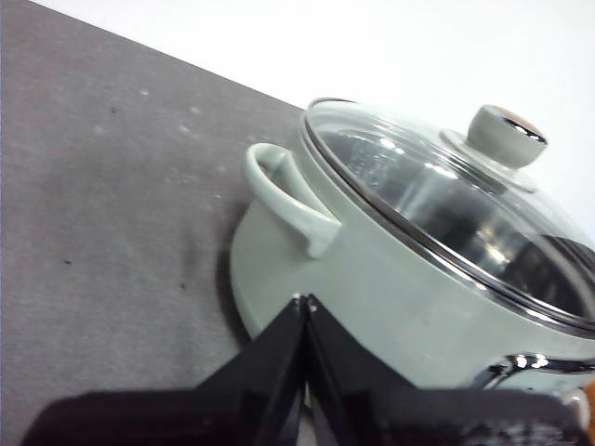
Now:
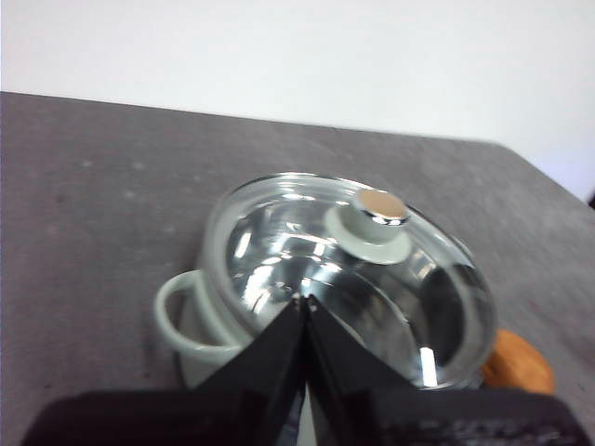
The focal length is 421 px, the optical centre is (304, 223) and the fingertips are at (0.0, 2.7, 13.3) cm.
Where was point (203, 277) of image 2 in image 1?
[293, 156]
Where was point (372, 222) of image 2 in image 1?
[513, 131]
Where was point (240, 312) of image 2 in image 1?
[352, 177]
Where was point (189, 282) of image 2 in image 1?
[278, 157]
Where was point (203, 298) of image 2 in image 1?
[296, 171]
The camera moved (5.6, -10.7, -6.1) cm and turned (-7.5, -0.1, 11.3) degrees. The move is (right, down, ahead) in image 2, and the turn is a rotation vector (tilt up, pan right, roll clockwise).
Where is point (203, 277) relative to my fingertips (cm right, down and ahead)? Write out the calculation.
Match in image 1: (293, 156)
Lens distortion: small
Corrected for the turn = (293, 156) rotated by (7.5, 0.1, -11.3) degrees = (275, 102)
Disparity in y = 102 − 277 = -175 px
Pixels from centre = 102 − 223 = -121 px
Depth = (focal length × move down − pixels from centre × move ahead) / disparity = (421 × (-10.7) − (-121) × (-6.1)) / (-175) = (-4504.7 − 738.1) / (-175) = -5242.8 / (-175) = 30.0 cm
Right of the camera = (x − centre x) × depth / focal length = (203 − 304) × 30.0 / 421 = -7.2 cm
Down from the camera = (y − centre y) × depth / focal length = (277 − 223) × 30.0 / 421 = 3.8 cm
From the fingertips = (right, down, depth) − fingertips = (-7.2, 3.8, 30.0) − (0.0, 2.7, 13.3) = (-7.2, 1.1, 16.7) cm
Would closing now pinch that exact spot? no
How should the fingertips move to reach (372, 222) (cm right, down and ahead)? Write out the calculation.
Match in image 1: (513, 131)
Lens distortion: small
Corrected for the turn = (513, 131) rotated by (7.5, 0.1, -11.3) degrees = (495, 30)
Disparity in y = 30 − 222 = -192 px
Pixels from centre = 30 − 223 = -193 px
Depth = (focal length × move down − pixels from centre × move ahead) / disparity = (421 × (-10.7) − (-193) × (-6.1)) / (-192) = (-4504.7 − 1177.3) / (-192) = -5682 / (-192) = 29.6 cm
Right of the camera = (x − centre x) × depth / focal length = (372 − 304) × 29.6 / 421 = 4.8 cm
Down from the camera = (y − centre y) × depth / focal length = (222 − 223) × 29.6 / 421 = -0.1 cm
From the fingertips = (right, down, depth) − fingertips = (4.8, -0.1, 29.6) − (0.0, 2.7, 13.3) = (4.8, -2.8, 16.3) cm
Would closing now pinch that exact spot? no
